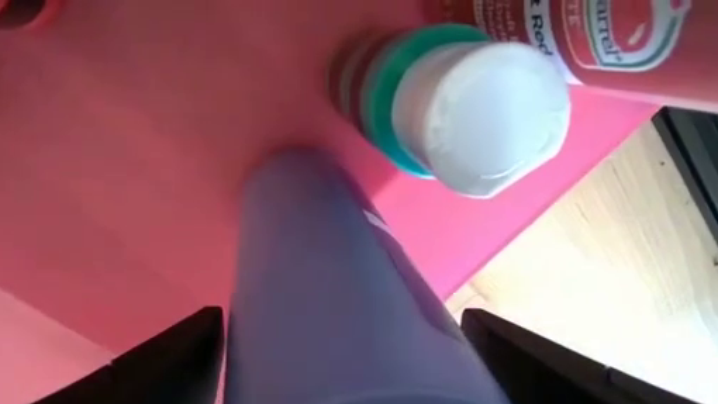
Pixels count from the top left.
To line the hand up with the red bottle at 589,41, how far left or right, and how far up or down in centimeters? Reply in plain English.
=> 4.3 cm to the right and 6.2 cm up, then it's aligned.
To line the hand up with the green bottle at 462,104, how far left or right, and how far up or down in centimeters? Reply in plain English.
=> 1.7 cm to the right and 5.1 cm up, then it's aligned.
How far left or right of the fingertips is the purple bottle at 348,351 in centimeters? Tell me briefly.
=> For the purple bottle at 348,351: 0.4 cm to the left.
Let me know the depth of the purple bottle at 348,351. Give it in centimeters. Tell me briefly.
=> About 6.5 cm.
